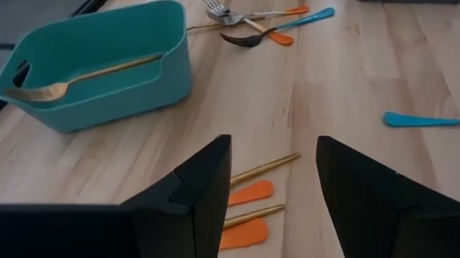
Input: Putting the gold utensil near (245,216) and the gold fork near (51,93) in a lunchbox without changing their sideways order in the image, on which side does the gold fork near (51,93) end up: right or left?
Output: left
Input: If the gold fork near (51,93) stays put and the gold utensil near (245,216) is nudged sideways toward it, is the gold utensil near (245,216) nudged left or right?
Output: left
